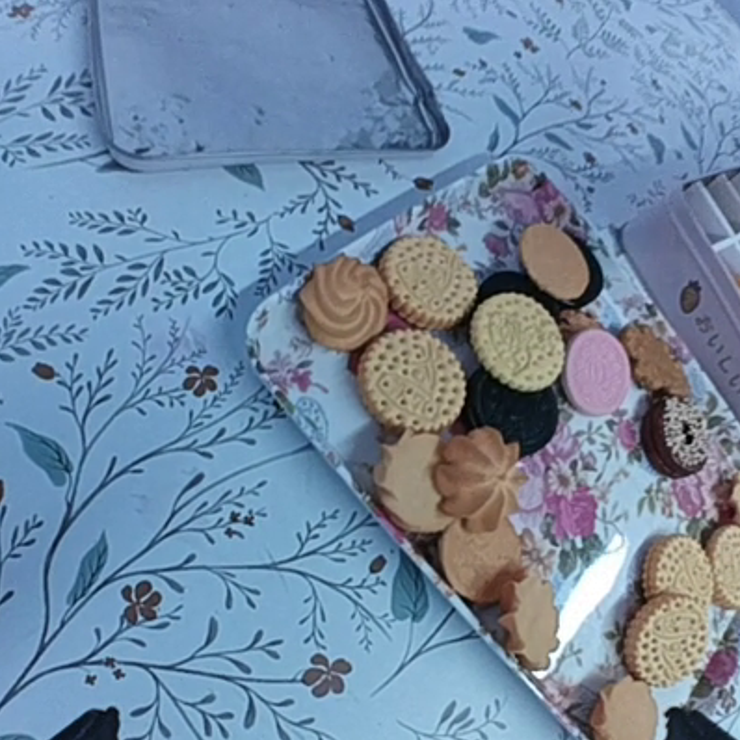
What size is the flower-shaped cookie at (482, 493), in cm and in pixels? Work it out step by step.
Real size: about 4.0 cm
Edge pixels: (468, 435), (492, 530)
Size in the image = sqrt((492 - 468)^2 + (530 - 435)^2) = 98 px
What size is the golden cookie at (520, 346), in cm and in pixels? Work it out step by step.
Real size: about 4.8 cm
Edge pixels: (495, 296), (541, 389)
Size in the image = sqrt((541 - 495)^2 + (389 - 296)^2) = 104 px
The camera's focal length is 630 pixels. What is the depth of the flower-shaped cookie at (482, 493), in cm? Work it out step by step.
Distance = focal length * real size / size in the image = 630 * 4.0 / 98 = 25.7 cm
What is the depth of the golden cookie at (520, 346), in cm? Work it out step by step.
Distance = focal length * real size / size in the image = 630 * 4.8 / 104 = 29.1 cm
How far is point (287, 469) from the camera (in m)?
0.249
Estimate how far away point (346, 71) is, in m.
0.322
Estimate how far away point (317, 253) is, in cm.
28.1
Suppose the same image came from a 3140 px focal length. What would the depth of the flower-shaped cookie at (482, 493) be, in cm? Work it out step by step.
Distance = focal length * real size / size in the image = 3140 * 4.0 / 98 = 128.2 cm
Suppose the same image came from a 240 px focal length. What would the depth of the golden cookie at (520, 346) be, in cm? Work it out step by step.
Distance = focal length * real size / size in the image = 240 * 4.8 / 104 = 11.1 cm
